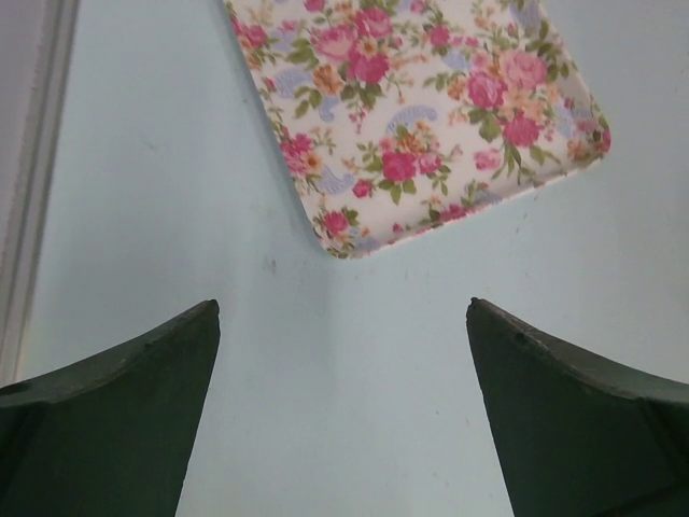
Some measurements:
how far between the spot at pixel <562, 111> and the spot at pixel <137, 465>
Answer in inches. Round it. Format: JSON
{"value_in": 13}

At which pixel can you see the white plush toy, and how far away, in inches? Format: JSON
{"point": null, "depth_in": null}

Any floral mat in view? Format: JSON
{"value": true}

